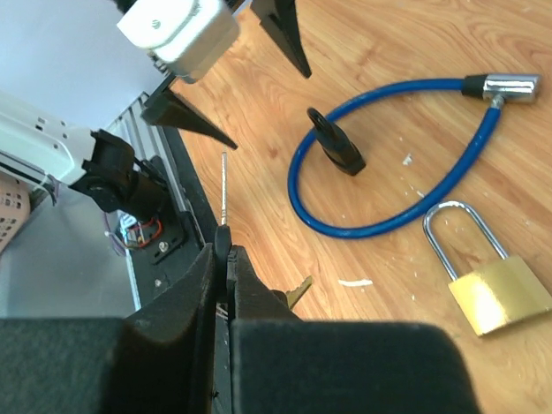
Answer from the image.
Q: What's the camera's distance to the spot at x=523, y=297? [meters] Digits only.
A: 0.293
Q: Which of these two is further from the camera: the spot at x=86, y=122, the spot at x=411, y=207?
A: spot at x=86, y=122
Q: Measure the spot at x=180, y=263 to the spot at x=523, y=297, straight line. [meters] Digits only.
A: 0.378
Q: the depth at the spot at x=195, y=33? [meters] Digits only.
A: 0.177
